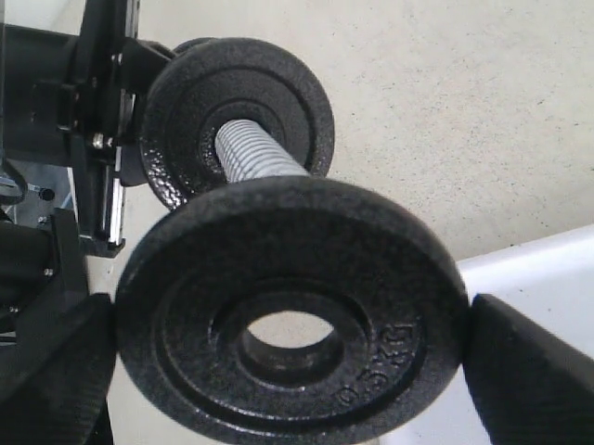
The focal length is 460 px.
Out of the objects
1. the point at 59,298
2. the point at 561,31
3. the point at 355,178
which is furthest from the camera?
the point at 59,298

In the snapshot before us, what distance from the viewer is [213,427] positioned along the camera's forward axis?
108 millimetres

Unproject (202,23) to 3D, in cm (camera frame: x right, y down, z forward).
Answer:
(-9.8, -19.0, 48.6)

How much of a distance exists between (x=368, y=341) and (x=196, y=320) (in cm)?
3.8

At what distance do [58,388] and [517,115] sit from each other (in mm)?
261

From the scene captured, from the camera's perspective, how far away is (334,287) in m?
0.094

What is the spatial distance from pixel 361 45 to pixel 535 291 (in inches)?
8.30

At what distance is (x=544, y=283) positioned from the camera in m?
0.230

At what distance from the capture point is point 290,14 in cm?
40.5

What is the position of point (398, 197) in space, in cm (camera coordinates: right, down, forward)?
(6.6, -0.3, 29.3)

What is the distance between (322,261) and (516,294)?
0.184 meters

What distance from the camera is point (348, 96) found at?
1.116 feet

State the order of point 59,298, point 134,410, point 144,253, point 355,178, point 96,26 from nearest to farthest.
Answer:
point 144,253 → point 96,26 → point 355,178 → point 134,410 → point 59,298

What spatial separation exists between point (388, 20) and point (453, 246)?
176mm

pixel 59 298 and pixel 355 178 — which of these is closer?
pixel 355 178

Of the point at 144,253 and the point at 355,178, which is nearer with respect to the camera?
the point at 144,253

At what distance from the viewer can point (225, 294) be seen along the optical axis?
0.094m

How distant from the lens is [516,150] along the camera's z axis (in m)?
0.257

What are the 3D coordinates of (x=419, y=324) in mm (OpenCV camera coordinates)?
(27, 26, 99)

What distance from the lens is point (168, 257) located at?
0.090 meters

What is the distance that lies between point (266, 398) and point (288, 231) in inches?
1.76

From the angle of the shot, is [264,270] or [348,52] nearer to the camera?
[264,270]

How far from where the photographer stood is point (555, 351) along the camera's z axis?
7.8 centimetres
